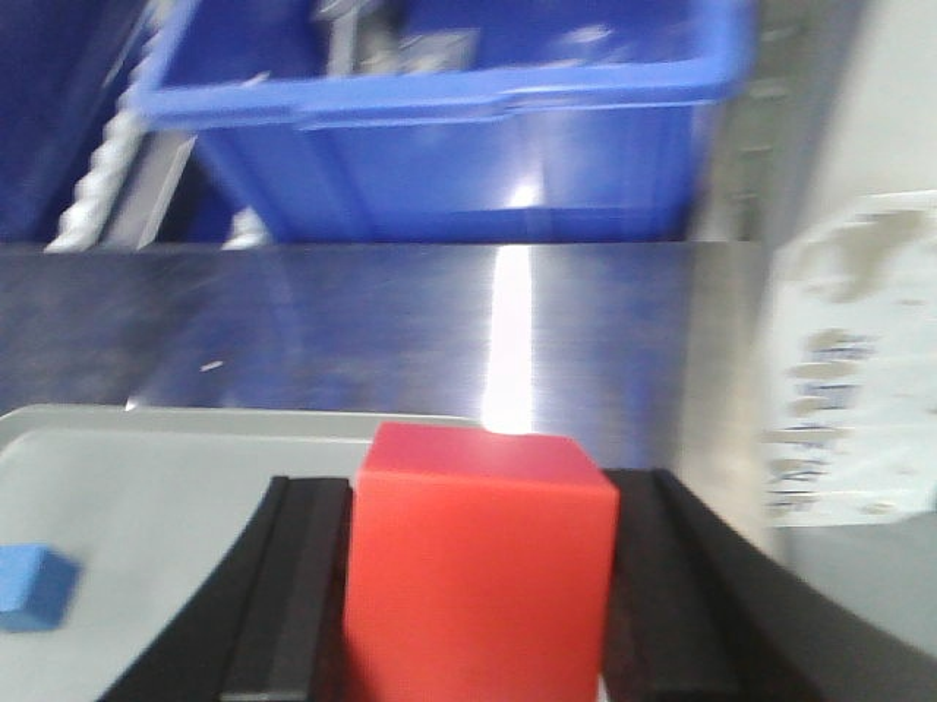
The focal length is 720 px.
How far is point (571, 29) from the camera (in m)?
0.702
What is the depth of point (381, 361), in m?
0.472
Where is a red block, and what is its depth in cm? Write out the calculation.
Pixel: (479, 563)
Endpoints: (349, 559), (611, 580)
Apparent span = √((611 − 349)² + (580 − 559)²) = 263 px
True span ≈ 3.4 cm
Distance = focal length × true span ÷ apparent span = 720 × 3.4 ÷ 263 = 9.3 cm
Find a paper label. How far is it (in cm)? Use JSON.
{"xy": [849, 380], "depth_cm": 89.7}
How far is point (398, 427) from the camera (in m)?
0.115
